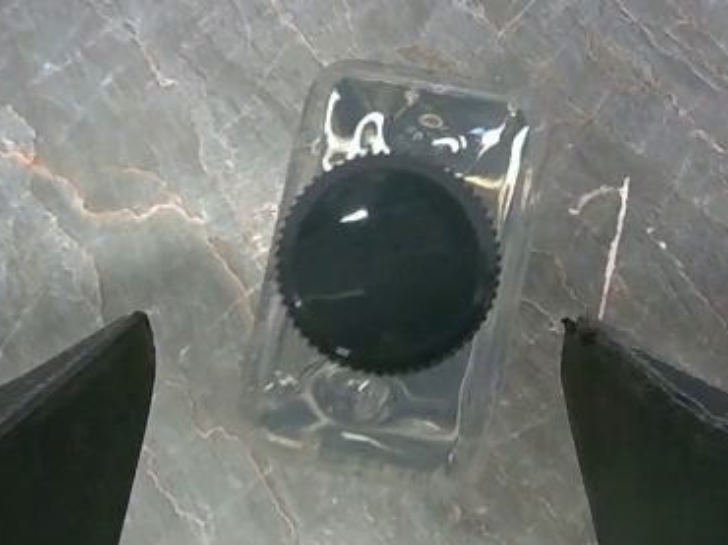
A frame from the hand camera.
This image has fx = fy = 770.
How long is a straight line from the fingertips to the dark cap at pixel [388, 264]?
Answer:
35mm
